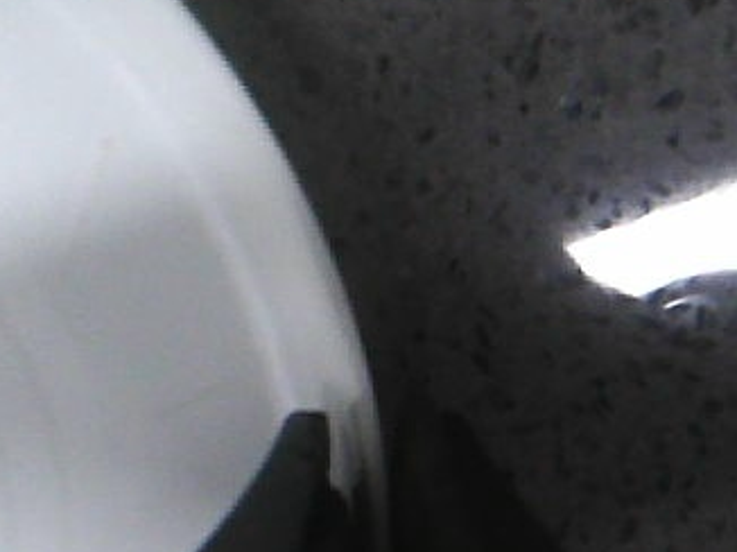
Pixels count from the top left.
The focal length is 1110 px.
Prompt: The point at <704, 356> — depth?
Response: 12.4 cm.

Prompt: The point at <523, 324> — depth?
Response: 12.5 cm.

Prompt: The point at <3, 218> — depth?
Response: 13.1 cm.

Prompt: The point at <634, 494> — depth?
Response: 12.7 cm.

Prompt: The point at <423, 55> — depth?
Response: 12.0 cm.

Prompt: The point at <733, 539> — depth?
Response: 12.7 cm.

